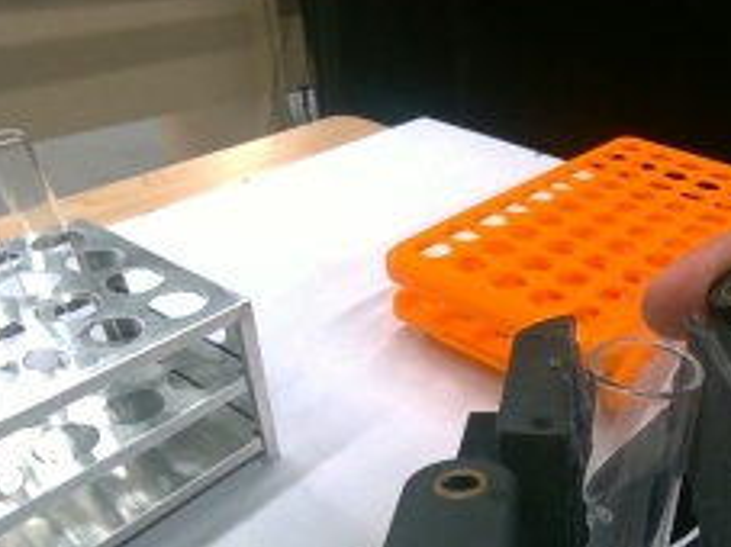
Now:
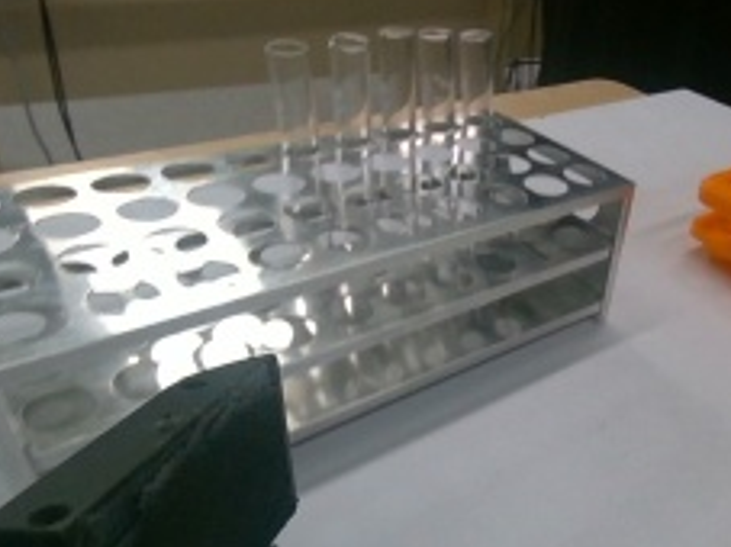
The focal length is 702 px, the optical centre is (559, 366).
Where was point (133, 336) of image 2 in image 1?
out of view
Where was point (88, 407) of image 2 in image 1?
out of view
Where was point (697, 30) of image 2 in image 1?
[470, 36]
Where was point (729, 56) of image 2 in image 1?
[507, 59]
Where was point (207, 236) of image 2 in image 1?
out of view
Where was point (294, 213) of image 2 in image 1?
out of view
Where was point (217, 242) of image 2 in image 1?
out of view
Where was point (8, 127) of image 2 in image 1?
out of view
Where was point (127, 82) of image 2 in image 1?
out of view
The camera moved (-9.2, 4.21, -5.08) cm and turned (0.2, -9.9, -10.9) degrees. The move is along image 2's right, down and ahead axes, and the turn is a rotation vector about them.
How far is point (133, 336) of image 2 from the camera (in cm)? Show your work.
Same point in image 1: out of view, so can't triangulate
Depth ≈ 19.0 cm
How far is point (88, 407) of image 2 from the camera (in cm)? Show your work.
Same point in image 1: out of view, so can't triangulate
Depth ≈ 19.6 cm
